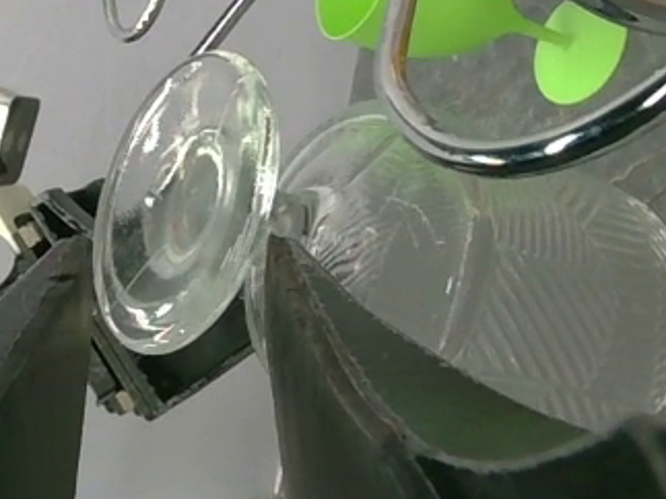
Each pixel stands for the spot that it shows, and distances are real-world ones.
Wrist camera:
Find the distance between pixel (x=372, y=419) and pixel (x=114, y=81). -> The 3D distance between pixel (x=372, y=419) and pixel (x=114, y=81) comes to 74.9 cm.
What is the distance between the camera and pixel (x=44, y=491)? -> By my estimate, pixel (x=44, y=491) is 9.6 cm from the camera.
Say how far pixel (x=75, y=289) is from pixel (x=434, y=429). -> The distance of pixel (x=75, y=289) from pixel (x=434, y=429) is about 6.0 cm.
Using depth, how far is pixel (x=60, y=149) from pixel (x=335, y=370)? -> The straight-line distance between pixel (x=60, y=149) and pixel (x=335, y=370) is 71.6 cm.
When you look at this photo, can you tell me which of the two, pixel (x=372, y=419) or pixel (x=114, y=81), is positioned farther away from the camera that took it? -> Comparing pixel (x=114, y=81) and pixel (x=372, y=419), the more distant object is pixel (x=114, y=81).
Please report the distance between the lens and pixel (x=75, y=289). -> Along the camera's viewing axis, pixel (x=75, y=289) is 11.8 cm out.
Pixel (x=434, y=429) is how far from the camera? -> Seen from the camera, pixel (x=434, y=429) lies at a depth of 7.7 cm.
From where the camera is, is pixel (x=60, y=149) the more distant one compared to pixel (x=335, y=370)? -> Yes.
